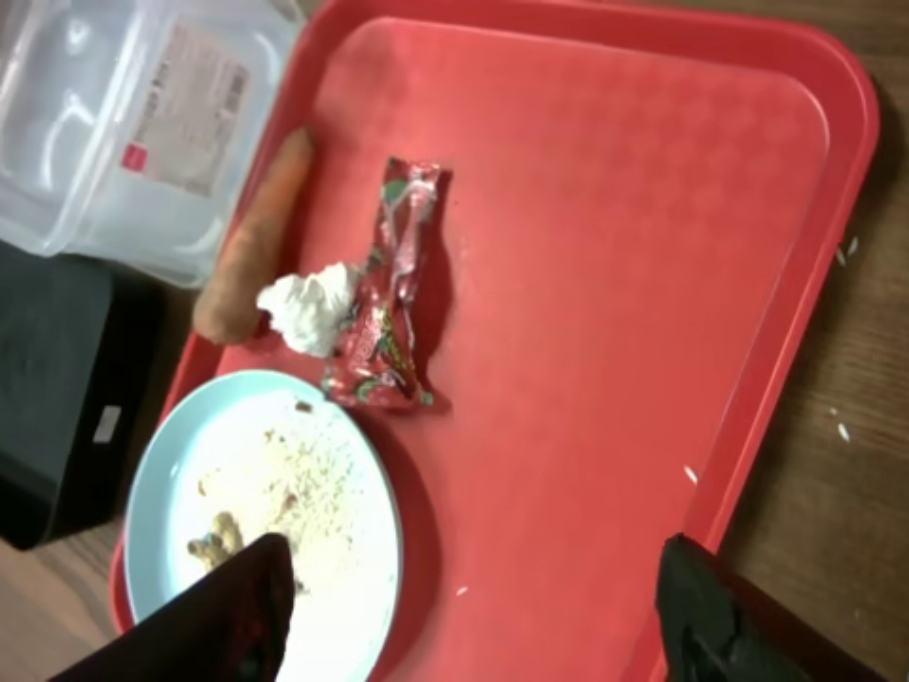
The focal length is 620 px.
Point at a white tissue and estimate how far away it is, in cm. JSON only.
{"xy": [311, 302], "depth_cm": 29.8}
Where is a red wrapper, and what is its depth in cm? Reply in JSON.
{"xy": [391, 285], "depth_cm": 29.7}
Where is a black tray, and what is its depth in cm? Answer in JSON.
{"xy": [6, 370], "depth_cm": 45.1}
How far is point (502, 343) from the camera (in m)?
0.291
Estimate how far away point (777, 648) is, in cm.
6.1
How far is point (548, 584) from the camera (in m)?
0.267
